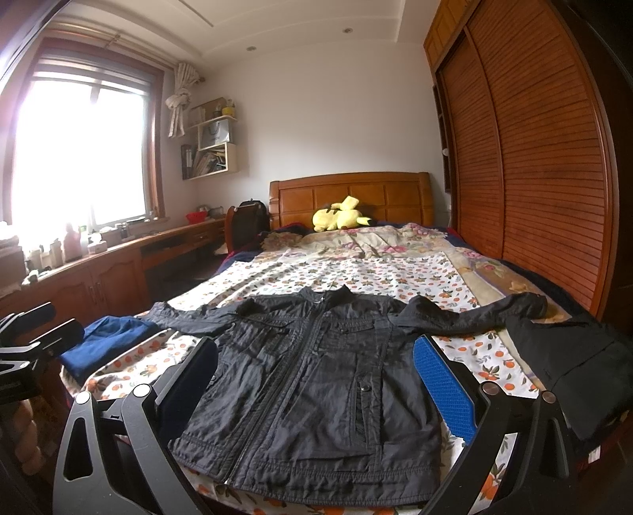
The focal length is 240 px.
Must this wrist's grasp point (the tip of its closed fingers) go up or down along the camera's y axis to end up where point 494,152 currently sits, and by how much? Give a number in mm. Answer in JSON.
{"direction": "up", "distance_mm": 645}

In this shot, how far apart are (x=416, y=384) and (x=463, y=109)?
168.2 centimetres

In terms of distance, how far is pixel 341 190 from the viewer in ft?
6.77

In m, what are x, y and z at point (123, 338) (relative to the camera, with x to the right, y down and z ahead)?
(-0.555, 0.197, 0.519)

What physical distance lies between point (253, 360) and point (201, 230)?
5.535ft

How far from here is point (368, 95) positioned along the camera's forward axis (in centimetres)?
182.5

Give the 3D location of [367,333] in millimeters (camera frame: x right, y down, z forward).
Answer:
(128, 157, 581)

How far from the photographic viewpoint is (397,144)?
6.341ft

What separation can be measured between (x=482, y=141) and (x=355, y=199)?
110.8cm

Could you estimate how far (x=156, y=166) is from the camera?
171.1 cm

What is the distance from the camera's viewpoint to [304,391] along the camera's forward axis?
395 mm

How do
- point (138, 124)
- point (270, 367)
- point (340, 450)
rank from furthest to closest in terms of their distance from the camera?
1. point (138, 124)
2. point (270, 367)
3. point (340, 450)

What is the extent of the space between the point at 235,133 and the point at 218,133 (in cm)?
20.3

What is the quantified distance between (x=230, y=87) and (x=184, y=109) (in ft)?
1.91

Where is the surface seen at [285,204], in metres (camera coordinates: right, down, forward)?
(-0.282, -0.600, 2.175)

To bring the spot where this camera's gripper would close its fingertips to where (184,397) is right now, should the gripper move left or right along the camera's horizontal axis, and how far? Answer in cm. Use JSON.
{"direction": "left", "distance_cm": 5.1}

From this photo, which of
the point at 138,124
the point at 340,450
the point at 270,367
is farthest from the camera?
the point at 138,124

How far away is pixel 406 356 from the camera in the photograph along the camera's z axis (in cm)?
44.5

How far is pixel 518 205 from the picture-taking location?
2.558 feet

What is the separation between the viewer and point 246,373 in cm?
45.2

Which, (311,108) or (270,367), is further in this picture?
(311,108)

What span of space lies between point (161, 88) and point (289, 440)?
276.3 centimetres

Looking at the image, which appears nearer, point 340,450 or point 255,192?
point 340,450

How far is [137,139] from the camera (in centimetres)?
154.4

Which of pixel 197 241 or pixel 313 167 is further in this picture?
pixel 313 167

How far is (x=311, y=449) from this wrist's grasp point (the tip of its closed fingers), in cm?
24.4

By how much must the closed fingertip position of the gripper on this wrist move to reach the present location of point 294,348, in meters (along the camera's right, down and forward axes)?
(-0.052, 0.150, 0.429)
